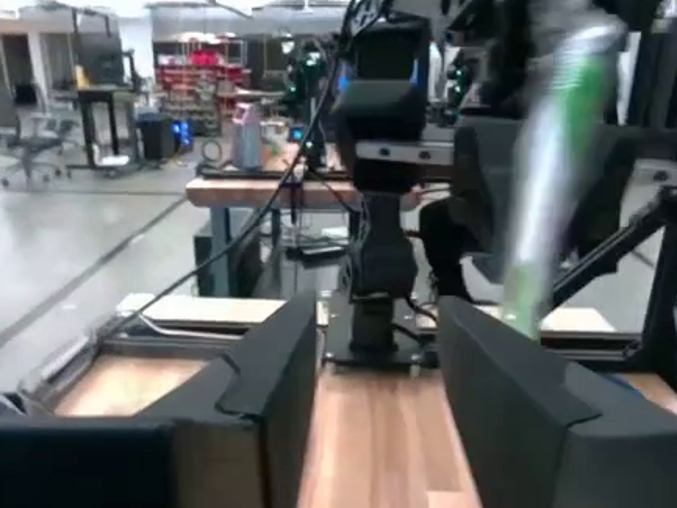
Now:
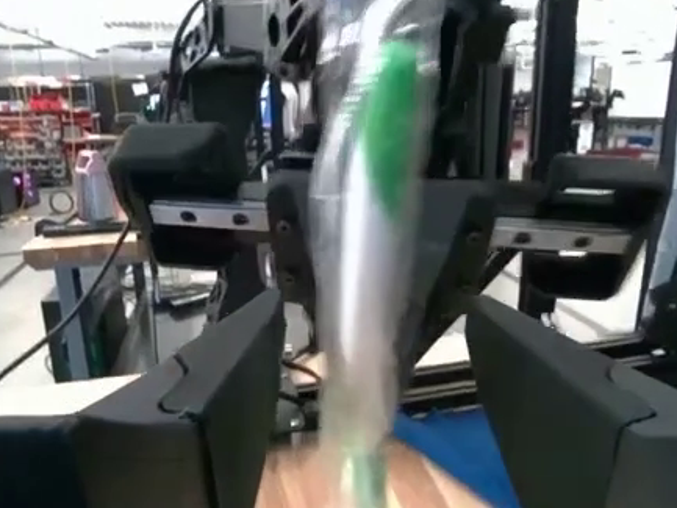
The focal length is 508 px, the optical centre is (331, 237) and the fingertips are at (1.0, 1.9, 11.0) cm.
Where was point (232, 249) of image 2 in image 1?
[407, 181]
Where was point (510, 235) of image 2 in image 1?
[650, 172]
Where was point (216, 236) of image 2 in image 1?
[401, 169]
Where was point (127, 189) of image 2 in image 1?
[342, 130]
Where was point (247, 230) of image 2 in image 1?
[429, 164]
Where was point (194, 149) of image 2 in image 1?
[396, 100]
